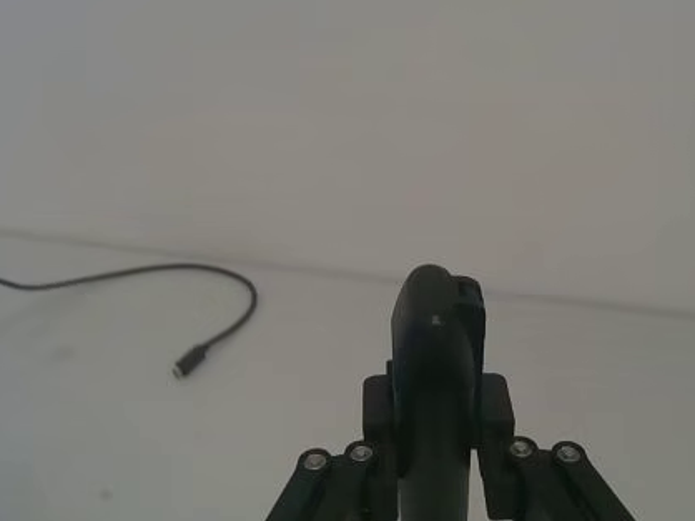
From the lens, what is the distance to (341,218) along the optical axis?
63.7 centimetres

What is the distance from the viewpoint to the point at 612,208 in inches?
21.98

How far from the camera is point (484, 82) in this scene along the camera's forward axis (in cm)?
54.1

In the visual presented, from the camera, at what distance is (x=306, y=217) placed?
646 mm

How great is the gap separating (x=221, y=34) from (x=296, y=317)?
25.7 cm

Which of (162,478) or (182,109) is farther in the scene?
(182,109)

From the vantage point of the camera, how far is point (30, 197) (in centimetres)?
73.0

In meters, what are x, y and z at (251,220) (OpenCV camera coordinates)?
(-0.094, -0.040, 0.666)

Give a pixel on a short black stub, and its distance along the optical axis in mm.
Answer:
(436, 310), 147 mm

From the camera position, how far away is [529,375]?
0.485m

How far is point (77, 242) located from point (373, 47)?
383 millimetres

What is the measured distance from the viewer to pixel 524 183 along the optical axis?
57.1 centimetres

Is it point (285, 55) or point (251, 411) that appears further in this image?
point (285, 55)

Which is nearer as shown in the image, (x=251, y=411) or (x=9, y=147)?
(x=251, y=411)

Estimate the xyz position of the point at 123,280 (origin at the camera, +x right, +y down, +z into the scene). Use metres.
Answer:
(-0.207, 0.019, 0.629)

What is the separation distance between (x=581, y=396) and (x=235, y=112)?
393 mm

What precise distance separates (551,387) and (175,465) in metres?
0.265

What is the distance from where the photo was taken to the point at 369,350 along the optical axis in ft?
1.714
